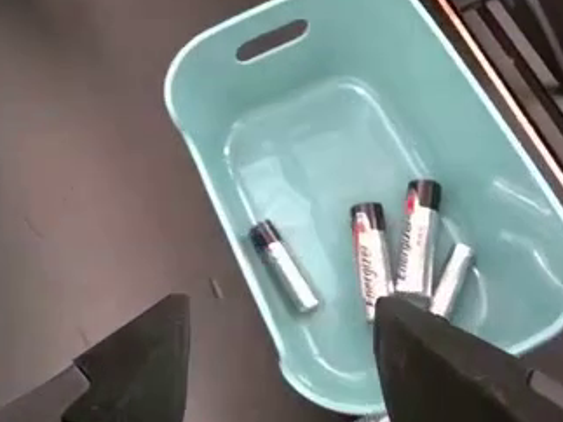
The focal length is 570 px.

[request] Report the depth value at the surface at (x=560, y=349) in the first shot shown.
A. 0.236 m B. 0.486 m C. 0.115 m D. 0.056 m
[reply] A
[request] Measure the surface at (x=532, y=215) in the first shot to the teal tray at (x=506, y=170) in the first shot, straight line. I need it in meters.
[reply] 0.018 m
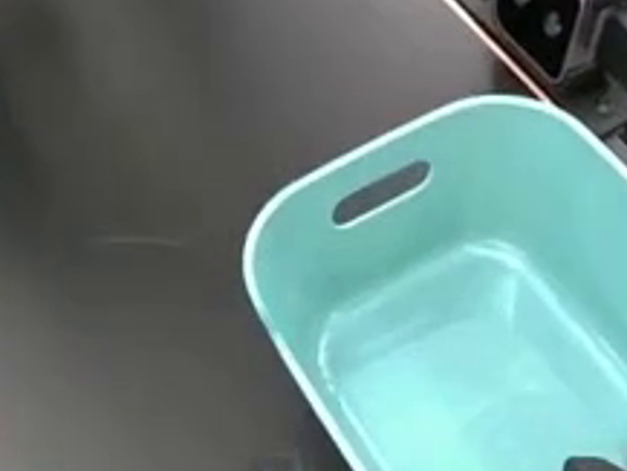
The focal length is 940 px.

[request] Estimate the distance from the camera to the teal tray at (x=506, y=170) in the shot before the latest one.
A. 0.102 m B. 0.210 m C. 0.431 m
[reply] B
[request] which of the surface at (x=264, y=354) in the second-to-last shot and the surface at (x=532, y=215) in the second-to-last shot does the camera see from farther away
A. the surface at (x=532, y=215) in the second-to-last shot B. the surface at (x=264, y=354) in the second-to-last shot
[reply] B
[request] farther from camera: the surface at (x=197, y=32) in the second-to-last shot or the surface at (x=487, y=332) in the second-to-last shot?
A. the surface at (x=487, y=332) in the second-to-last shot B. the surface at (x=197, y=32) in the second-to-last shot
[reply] B
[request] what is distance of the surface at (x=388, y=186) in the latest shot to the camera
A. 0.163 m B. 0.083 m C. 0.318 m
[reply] C
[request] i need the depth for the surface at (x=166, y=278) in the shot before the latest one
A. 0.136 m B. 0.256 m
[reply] B
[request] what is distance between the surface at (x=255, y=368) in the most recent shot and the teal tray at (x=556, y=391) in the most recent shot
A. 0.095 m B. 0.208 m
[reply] A
